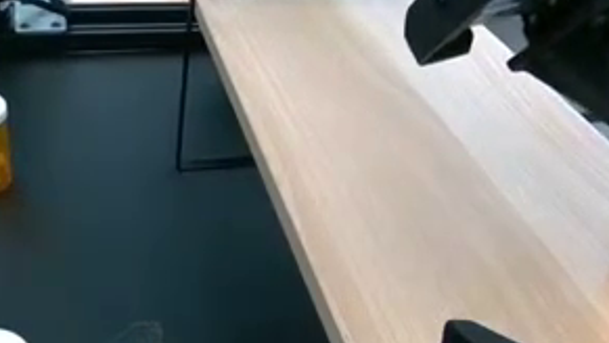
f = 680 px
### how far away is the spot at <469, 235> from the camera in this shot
around 301 mm

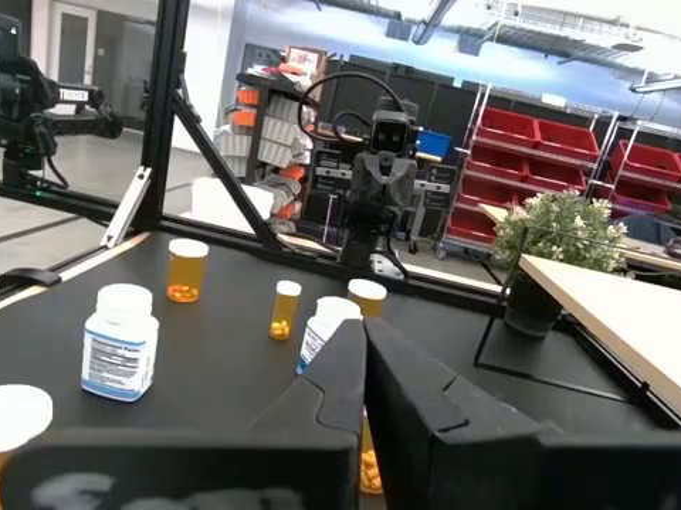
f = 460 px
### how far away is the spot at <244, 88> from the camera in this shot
around 2594 mm

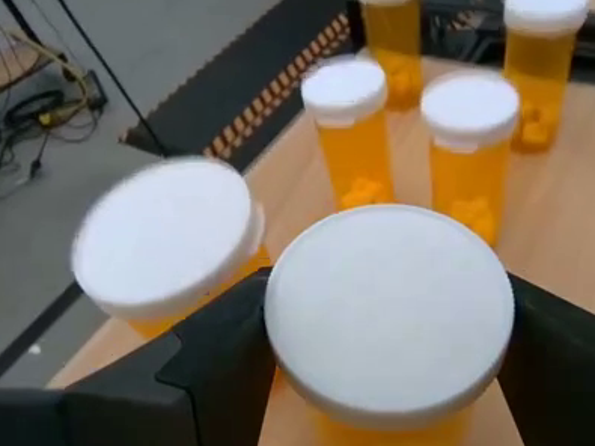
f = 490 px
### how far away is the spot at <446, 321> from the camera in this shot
around 79 mm

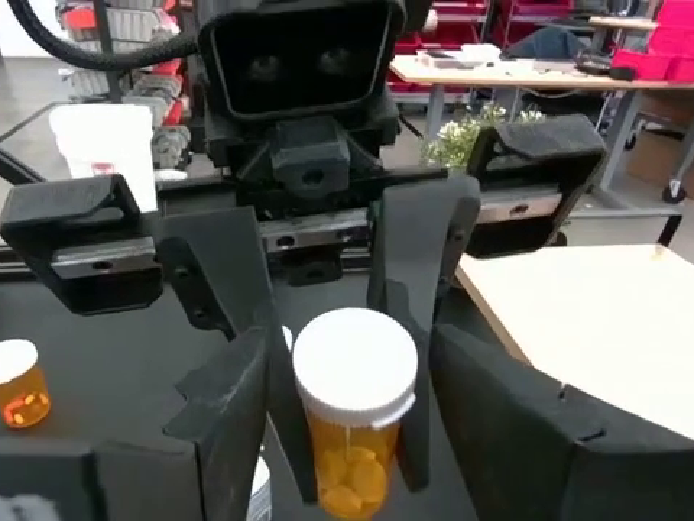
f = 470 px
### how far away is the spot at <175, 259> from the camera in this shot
around 127 mm

